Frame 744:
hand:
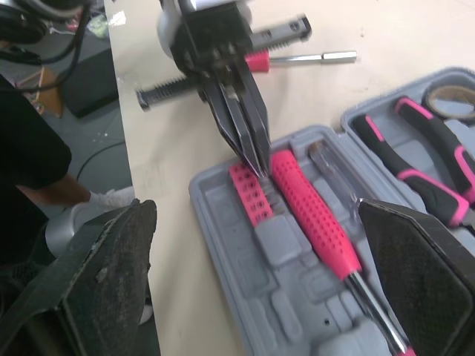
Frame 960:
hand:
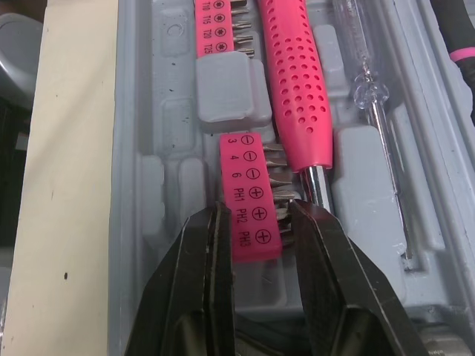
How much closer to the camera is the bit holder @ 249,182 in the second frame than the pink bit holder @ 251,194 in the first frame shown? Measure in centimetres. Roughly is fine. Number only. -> 11
